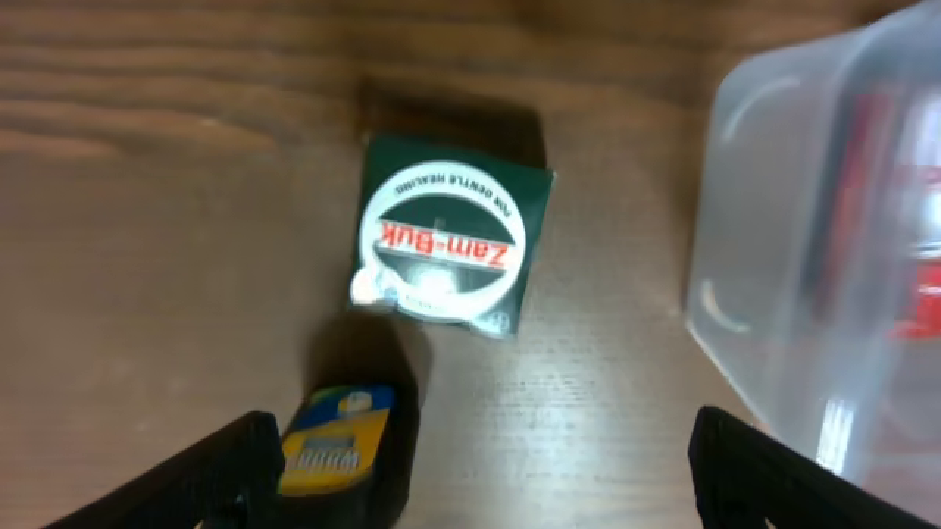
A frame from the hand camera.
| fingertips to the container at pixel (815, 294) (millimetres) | 175 |
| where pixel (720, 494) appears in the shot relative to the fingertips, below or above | below |
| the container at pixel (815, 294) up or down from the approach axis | down |
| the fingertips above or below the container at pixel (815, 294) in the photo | below |
